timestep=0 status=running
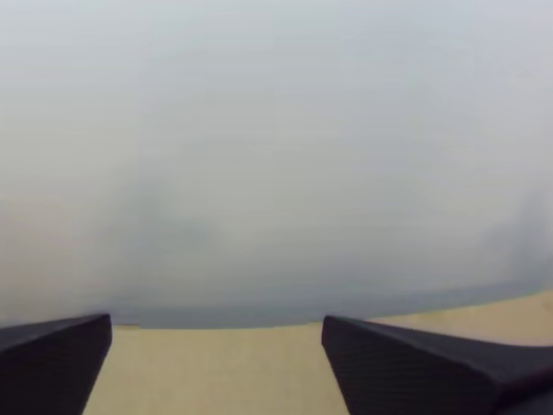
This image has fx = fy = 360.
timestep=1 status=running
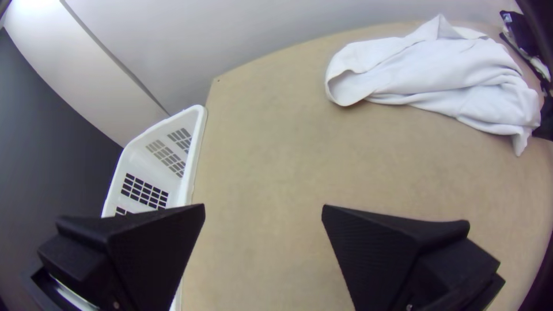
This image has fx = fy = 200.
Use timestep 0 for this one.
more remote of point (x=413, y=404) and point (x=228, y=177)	point (x=228, y=177)
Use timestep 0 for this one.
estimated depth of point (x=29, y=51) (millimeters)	393
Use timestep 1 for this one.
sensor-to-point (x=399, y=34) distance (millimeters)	324
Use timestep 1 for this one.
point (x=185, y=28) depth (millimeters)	510
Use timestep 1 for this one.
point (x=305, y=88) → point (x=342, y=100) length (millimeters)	96
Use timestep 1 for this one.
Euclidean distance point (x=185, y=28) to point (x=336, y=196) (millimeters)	647
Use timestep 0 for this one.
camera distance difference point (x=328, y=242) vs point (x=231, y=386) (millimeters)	191
